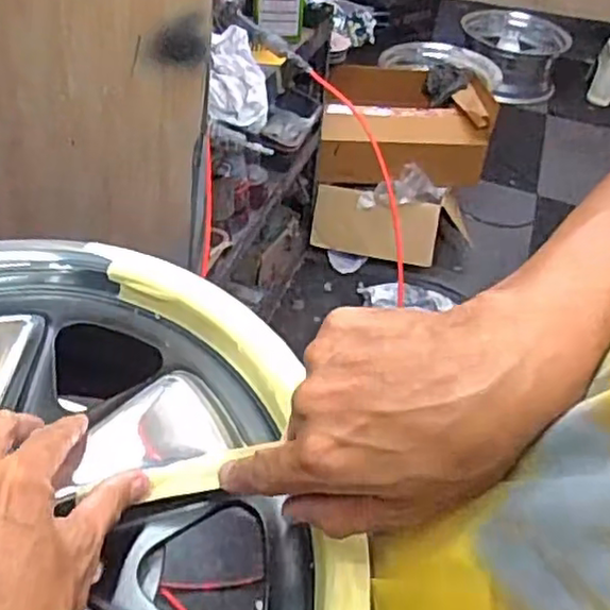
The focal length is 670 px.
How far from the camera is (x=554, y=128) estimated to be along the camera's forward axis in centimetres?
240.4

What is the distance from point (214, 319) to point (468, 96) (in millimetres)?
1502

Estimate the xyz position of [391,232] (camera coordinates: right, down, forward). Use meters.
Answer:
(0.222, -0.204, 1.782)

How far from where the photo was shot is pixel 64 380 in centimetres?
57.5

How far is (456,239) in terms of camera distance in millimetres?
1859

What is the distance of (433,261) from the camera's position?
1.814 m

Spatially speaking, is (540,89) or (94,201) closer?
(94,201)

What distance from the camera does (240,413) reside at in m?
0.469

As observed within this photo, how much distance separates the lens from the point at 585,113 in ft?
8.209

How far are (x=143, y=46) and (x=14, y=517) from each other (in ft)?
2.059

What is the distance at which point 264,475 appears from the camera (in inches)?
13.65

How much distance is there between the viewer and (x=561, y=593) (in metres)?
0.269

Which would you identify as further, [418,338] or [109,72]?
[109,72]

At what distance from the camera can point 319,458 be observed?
1.024 ft

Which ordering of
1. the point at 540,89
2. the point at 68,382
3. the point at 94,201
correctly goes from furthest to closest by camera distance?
the point at 540,89 > the point at 94,201 > the point at 68,382

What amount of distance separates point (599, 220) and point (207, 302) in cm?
25.3

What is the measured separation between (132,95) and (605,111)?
2166 millimetres

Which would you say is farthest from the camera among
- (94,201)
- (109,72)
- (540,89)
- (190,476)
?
(540,89)

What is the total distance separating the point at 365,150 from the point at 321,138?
118 mm

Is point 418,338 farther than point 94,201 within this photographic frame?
No

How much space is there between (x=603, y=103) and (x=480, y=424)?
2.591 m

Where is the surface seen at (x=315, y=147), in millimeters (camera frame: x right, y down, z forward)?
(24, -404, 1653)

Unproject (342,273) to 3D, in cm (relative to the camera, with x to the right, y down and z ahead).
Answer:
(9.6, -10.0, 183.3)
